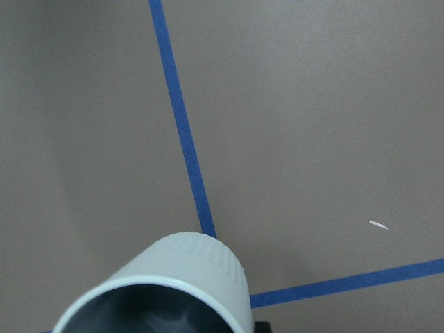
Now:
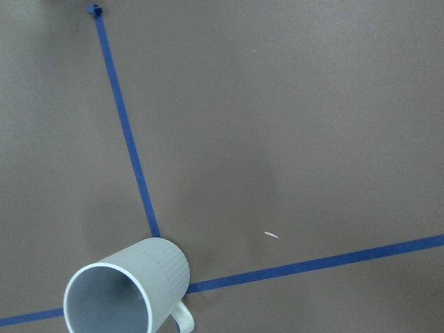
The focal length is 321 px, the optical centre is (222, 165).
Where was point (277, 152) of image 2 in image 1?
[390, 111]
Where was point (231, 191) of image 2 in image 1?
[322, 163]
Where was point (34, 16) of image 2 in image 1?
out of view
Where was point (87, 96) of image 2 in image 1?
[114, 25]
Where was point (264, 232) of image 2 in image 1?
[368, 222]
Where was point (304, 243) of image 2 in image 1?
[423, 237]
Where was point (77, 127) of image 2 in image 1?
[95, 67]
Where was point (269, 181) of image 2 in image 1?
[377, 151]
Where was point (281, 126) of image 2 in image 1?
[396, 77]
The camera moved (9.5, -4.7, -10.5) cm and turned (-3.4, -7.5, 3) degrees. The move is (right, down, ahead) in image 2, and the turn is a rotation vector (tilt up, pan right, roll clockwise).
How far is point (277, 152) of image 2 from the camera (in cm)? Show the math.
Match in image 1: (390, 111)
Lens distortion: small
Without the rotation = (390, 111) rotated by (3.4, 7.5, -3) degrees = (447, 75)
Shift in x = 447 - 277 = 170 px
Pixels from centre = 447 - 222 = 225 px
Depth = (focal length × move right - pixels from centre × move ahead) / shift = (321 × 9.5 - 225 × (-10.5)) / 170 = (3049.5 - (-2362.5)) / 170 = 5412 / 170 = 31.8 cm
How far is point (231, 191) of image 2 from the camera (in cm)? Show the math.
Match in image 1: (322, 163)
Lens distortion: small
Without the rotation = (322, 163) rotated by (3.4, 7.5, -3) degrees = (370, 137)
Shift in x = 370 - 231 = 139 px
Pixels from centre = 370 - 222 = 148 px
Depth = (focal length × move right - pixels from centre × move ahead) / shift = (321 × 9.5 - 148 × (-10.5)) / 139 = (3049.5 - (-1554)) / 139 = 4603.5 / 139 = 33.1 cm
